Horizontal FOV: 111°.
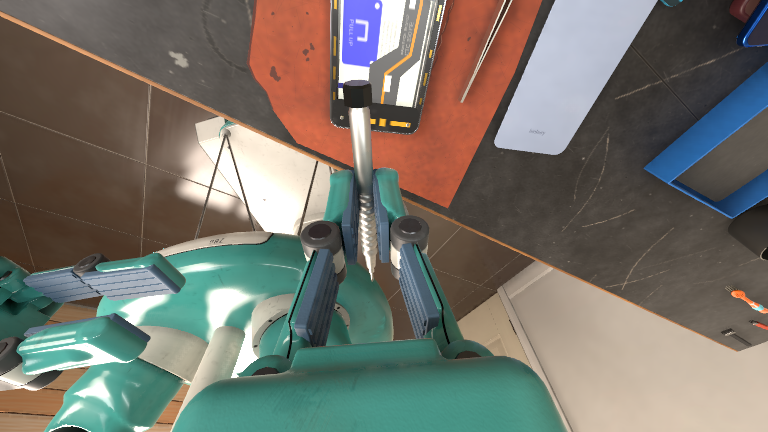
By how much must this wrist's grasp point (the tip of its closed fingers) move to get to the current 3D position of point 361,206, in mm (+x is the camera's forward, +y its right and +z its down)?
(7, -3, 1)

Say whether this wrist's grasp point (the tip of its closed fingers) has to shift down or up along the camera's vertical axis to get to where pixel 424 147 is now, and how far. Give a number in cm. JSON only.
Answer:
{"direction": "up", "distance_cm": 6.1}

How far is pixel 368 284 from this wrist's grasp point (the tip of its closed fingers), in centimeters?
37.0

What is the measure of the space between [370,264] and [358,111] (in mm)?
97

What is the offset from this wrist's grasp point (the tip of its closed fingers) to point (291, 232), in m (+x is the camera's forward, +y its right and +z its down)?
(0.911, -0.350, 0.070)

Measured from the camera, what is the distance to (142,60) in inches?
8.12

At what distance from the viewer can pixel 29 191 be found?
1109mm

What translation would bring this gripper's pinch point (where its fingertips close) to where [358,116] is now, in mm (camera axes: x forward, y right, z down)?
(-24, -1, -36)

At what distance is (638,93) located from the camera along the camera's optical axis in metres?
0.245

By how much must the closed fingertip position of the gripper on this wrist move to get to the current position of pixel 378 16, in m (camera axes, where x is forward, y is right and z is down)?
(0.054, 0.005, -0.135)

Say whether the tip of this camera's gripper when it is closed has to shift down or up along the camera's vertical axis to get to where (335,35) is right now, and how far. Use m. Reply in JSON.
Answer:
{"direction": "up", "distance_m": 0.124}

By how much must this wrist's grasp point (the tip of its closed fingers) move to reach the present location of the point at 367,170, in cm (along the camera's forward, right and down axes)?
(-0.7, 0.1, -1.6)

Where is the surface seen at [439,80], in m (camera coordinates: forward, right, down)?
(0.226, 0.046, -0.113)

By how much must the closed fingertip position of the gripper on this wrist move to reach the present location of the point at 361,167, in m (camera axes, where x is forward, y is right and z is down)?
(-0.008, -0.002, -0.017)

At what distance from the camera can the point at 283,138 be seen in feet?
0.826

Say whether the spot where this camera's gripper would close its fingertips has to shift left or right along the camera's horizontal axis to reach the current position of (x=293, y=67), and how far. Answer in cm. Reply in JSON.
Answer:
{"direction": "left", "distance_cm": 6.2}

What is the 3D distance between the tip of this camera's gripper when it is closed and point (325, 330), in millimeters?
64

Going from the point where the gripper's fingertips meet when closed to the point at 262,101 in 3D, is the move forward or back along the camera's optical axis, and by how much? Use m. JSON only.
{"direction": "forward", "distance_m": 0.094}
